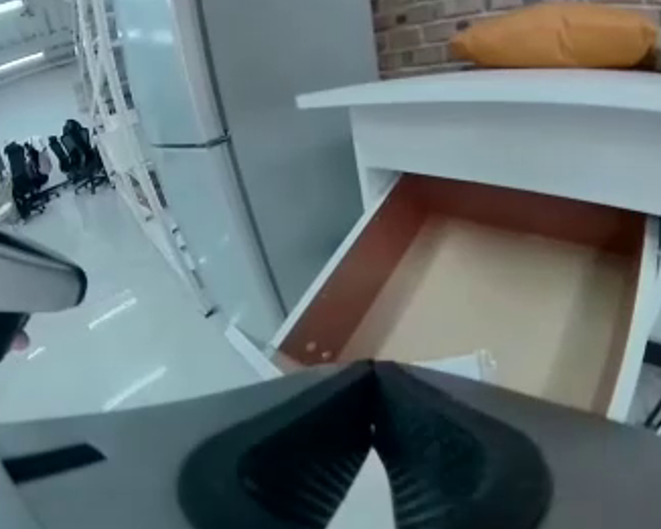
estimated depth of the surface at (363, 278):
37.3 cm
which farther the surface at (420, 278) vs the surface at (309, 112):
the surface at (309, 112)
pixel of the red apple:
not in frame
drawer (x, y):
(516, 278)
